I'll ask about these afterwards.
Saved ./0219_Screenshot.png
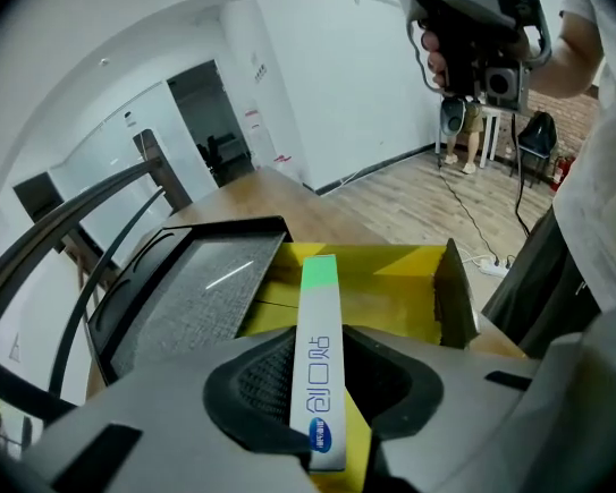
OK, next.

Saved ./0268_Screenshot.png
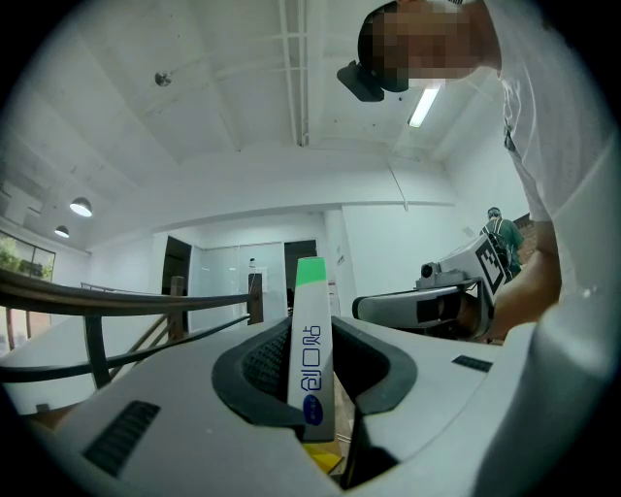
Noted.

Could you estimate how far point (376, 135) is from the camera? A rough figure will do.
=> 2.6 metres
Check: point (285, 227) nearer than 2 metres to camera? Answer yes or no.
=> no
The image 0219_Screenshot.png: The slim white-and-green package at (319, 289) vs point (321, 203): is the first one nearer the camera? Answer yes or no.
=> yes
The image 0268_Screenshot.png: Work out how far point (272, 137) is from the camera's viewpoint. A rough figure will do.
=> 2.6 metres
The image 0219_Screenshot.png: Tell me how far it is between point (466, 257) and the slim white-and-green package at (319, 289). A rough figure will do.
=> 1.3 metres
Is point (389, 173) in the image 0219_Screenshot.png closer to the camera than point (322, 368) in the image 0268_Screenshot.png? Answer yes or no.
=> no
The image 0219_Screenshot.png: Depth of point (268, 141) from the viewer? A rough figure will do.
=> 2.8 metres
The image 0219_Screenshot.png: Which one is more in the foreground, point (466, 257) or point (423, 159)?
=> point (466, 257)
